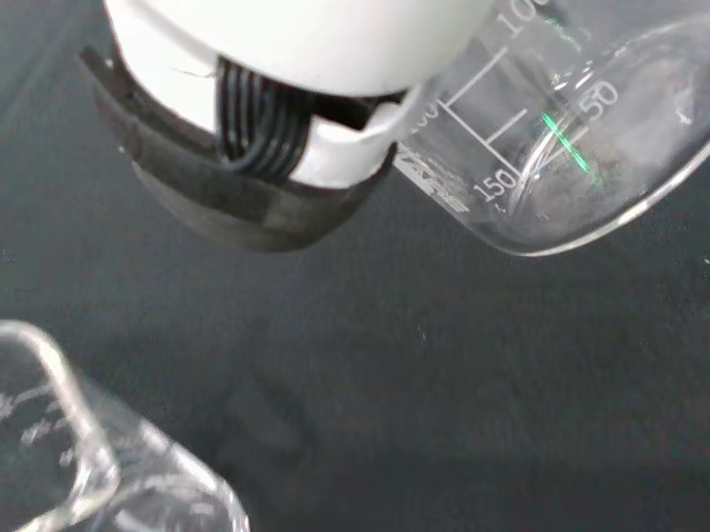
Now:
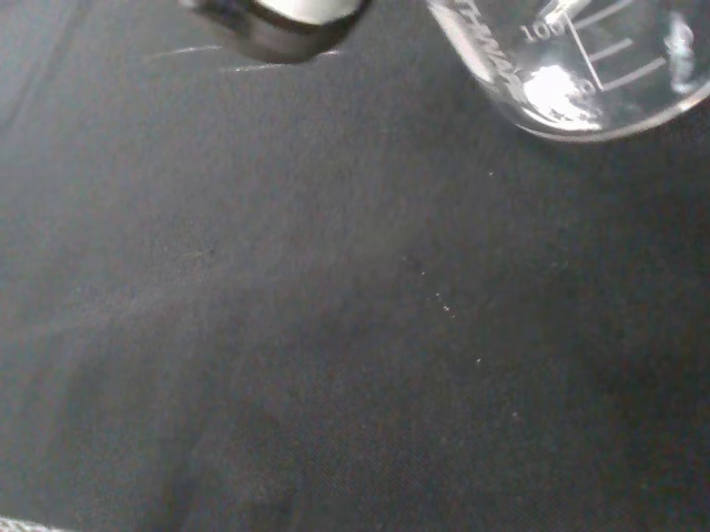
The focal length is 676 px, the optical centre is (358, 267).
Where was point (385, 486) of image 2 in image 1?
[377, 441]
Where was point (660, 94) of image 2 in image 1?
[579, 231]
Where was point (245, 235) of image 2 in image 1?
[270, 257]
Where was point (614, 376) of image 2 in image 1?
[531, 390]
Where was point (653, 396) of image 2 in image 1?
[553, 404]
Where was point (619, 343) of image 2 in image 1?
[537, 372]
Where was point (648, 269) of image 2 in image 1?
[558, 332]
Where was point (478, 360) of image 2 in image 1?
[448, 371]
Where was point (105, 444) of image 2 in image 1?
[138, 395]
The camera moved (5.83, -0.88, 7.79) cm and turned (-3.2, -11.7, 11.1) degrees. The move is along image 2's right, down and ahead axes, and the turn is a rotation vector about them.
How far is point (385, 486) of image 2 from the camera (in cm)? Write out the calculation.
Same point in image 1: (377, 441)
Lens distortion: small
With the camera's turn undone = (377, 441) rotated by (3.2, 11.7, -11.1) degrees = (547, 386)
Parallax in x = 547 - 385 = 162 px
Pixels from centre = 547 - 358 = 189 px
Depth = (focal length × move right - pixels from centre × move ahead) / parallax = (676 × 5.83 - 189 × 7.79) / 162 = (3941.08 - 1472.31) / 162 = 2468.77 / 162 = 15.2 cm
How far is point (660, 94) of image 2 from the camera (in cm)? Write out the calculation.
Same point in image 1: (579, 231)
Lens distortion: small
With the camera's turn undone = (579, 231) rotated by (3.2, 11.7, -11.1) degrees = (730, 127)
Parallax in x = 730 - 660 = 70 px
Pixels from centre = 730 - 358 = 372 px
Depth = (focal length × move right - pixels from centre × move ahead) / parallax = (676 × 5.83 - 372 × 7.79) / 70 = (3941.08 - 2897.88) / 70 = 1043.2 / 70 = 14.9 cm
